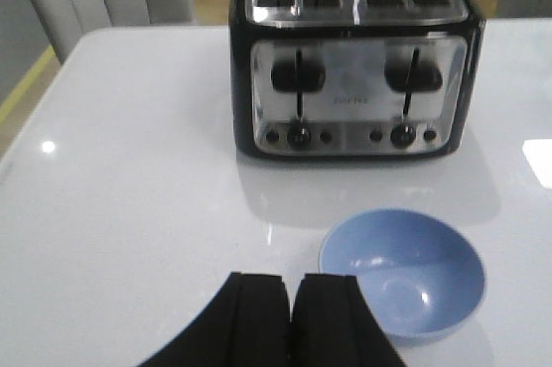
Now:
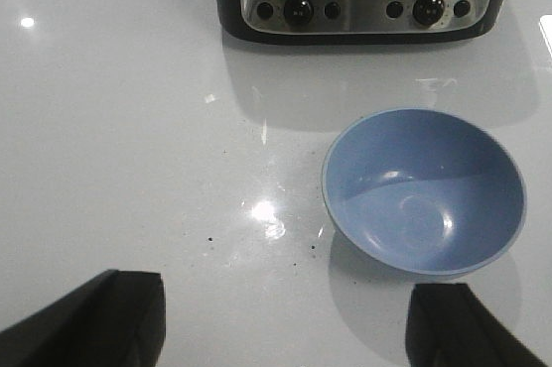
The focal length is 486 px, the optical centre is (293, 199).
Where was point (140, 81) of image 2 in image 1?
[168, 190]
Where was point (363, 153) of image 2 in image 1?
[352, 244]
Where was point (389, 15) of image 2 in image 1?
[372, 140]
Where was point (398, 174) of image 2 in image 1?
[382, 261]
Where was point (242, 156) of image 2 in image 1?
[251, 248]
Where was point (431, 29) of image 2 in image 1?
[406, 151]
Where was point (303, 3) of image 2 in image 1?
[302, 132]
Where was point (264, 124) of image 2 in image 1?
[270, 223]
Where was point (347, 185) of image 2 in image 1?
[340, 271]
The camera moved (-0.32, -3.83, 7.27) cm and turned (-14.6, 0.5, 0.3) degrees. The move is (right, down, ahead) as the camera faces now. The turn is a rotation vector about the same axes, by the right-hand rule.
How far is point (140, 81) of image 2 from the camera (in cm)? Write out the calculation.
Match in image 1: (168, 190)
Lens distortion: small
With the camera's turn undone = (168, 190) rotated by (14.6, -0.5, -0.3) degrees = (158, 63)
Disparity in x = 158 - 140 = 18 px
Pixels from centre = 158 - 293 = -135 px
Depth = (focal length × move right - pixels from centre × move ahead) / disparity = (486 × (-0.32) - (-135) × 7.27) / 18 = (-155.52 - (-981.45)) / 18 = 825.93 / 18 = 45.9 cm
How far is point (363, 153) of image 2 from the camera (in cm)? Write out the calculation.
Match in image 1: (352, 244)
Lens distortion: small
With the camera's turn undone = (352, 244) rotated by (14.6, -0.5, -0.3) degrees = (348, 119)
Disparity in y = 119 - 153 = -34 px
Pixels from centre = 119 - 199 = -80 px
Depth = (focal length × move down - pixels from centre × move ahead) / disparity = (486 × (-3.83) - (-80) × 7.27) / (-34) = (-1861.38 - (-581.6)) / (-34) = -1279.78 / (-34) = 37.6 cm
